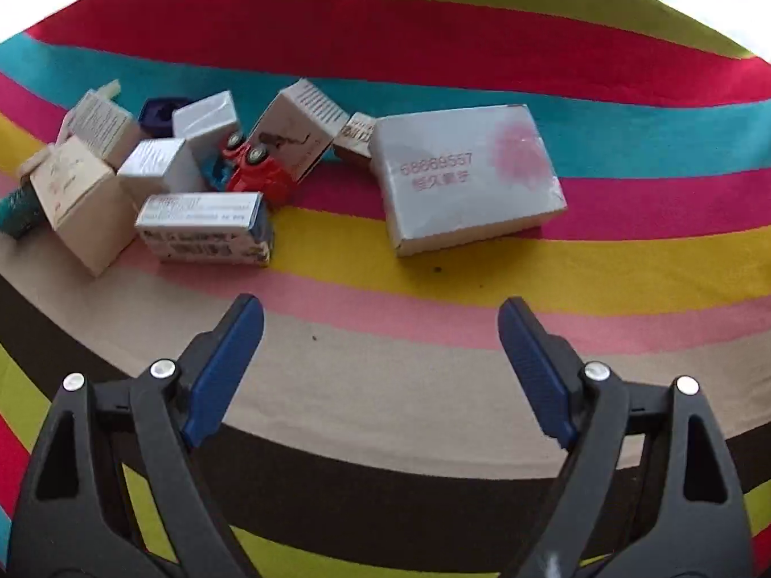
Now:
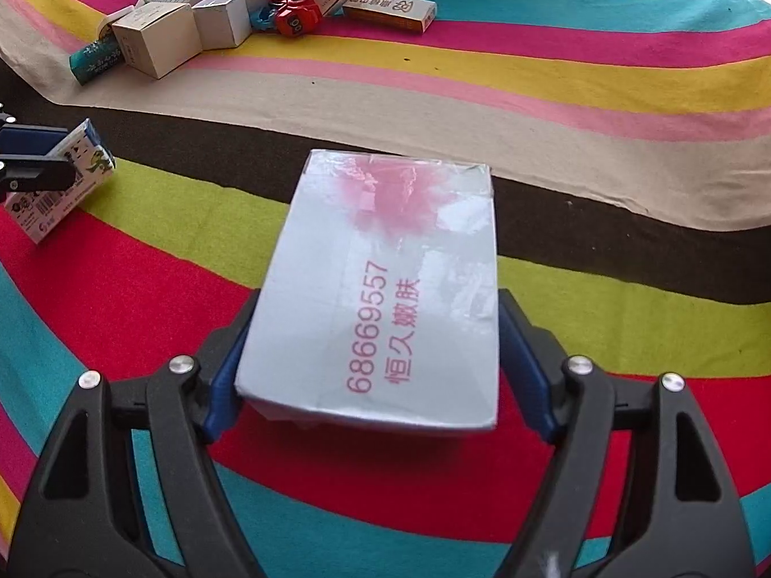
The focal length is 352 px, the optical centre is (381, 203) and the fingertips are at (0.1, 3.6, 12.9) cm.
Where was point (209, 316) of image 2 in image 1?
out of view
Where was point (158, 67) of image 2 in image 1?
[89, 265]
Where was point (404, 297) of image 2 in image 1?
out of view
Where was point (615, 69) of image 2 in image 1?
[684, 244]
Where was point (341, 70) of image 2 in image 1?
[348, 306]
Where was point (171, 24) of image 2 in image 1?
[92, 208]
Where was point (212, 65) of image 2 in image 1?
[158, 267]
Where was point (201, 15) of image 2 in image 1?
[132, 186]
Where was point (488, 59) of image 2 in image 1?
[542, 253]
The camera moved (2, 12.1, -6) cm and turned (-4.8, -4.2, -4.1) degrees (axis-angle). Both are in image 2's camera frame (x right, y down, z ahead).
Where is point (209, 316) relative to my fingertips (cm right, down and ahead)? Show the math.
In image 1: out of view, so can't triangulate
Depth: about 11.5 cm
Right of the camera: about -6.4 cm
Down from the camera: about 4.2 cm
Offset = (right, down, depth) - fingertips = (-6.4, 4.2, 11.5) - (0.1, 3.6, 12.9) = (-6.5, 0.6, -1.4) cm
Is that point where the fingertips would close? no
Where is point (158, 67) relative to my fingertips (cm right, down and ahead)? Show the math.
In image 1: (89, 265)
Lens distortion: too large to triangulate
Depth: about 22.7 cm
Right of the camera: about -18.1 cm
Down from the camera: about -11.0 cm
Offset = (right, down, depth) - fingertips = (-18.1, -11.0, 22.7) - (0.1, 3.6, 12.9) = (-18.2, -14.6, 9.8) cm
Is that point where the fingertips would close? no
